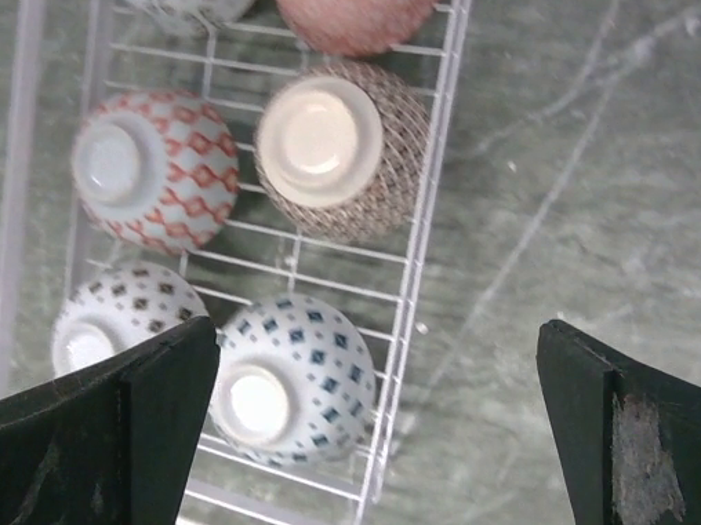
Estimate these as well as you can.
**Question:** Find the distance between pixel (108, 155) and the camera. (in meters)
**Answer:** 0.342

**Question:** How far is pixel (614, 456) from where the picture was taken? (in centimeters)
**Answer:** 9.4

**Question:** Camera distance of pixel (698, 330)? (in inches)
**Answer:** 13.2

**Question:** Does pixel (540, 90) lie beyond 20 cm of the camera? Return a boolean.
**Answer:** true

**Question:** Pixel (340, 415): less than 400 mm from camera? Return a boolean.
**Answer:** true

